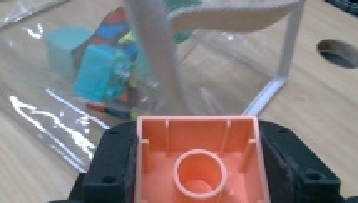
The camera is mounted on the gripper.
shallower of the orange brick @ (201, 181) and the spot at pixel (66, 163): The orange brick @ (201, 181)
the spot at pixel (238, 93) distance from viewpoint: 12.7in
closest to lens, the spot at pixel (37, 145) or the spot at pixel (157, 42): The spot at pixel (157, 42)
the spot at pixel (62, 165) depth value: 9.7in
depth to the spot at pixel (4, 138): 10.1in
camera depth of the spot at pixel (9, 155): 9.7in
